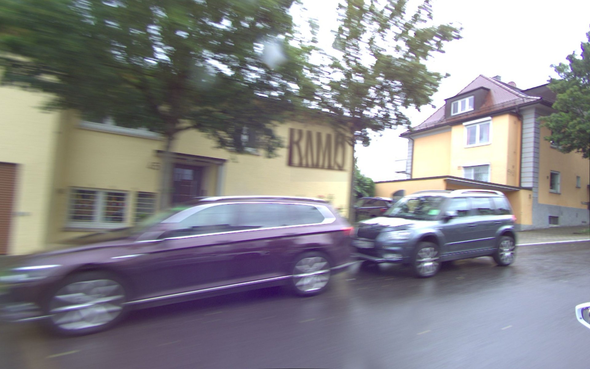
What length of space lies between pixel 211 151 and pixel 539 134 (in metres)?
20.1

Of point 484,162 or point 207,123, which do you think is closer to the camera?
point 207,123

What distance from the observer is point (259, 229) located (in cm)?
407

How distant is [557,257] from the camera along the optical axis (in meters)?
7.52

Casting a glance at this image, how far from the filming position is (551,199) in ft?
64.0

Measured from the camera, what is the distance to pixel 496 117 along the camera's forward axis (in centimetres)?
1953

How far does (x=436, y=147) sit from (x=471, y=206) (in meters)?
20.1

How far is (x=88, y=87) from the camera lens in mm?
5360

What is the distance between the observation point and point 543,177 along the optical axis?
19.1 metres

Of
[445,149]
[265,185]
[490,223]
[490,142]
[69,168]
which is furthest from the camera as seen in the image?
[445,149]

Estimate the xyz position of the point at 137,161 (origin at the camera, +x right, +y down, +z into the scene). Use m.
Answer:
(-5.28, -0.80, 9.98)

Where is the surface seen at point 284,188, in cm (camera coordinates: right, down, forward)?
(-53, 6, 1241)

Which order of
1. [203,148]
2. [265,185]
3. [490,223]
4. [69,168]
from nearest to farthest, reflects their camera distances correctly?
1. [490,223]
2. [69,168]
3. [203,148]
4. [265,185]

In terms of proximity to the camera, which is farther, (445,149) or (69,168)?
(445,149)

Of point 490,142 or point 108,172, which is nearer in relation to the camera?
point 108,172

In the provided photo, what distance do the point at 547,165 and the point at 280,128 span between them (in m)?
18.2

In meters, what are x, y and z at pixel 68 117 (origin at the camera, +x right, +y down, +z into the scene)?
(-6.94, -2.03, 9.15)

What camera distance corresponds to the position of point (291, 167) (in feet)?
41.2

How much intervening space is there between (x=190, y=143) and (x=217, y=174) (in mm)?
1390

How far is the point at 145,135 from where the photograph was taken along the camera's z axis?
1008 cm

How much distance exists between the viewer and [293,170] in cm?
1259

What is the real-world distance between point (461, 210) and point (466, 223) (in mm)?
411

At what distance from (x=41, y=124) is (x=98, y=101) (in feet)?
12.4
